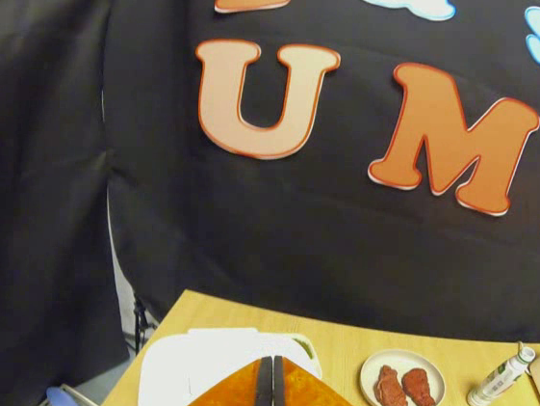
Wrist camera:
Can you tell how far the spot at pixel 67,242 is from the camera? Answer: That's 71.7 cm.
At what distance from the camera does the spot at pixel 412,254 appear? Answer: The spot at pixel 412,254 sits about 66.7 cm away.
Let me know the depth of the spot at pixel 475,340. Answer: Depth: 68.5 cm.
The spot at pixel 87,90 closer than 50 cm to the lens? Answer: No
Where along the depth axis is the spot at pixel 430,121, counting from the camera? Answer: Somewhere near 55.5 cm.
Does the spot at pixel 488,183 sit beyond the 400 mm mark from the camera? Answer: Yes
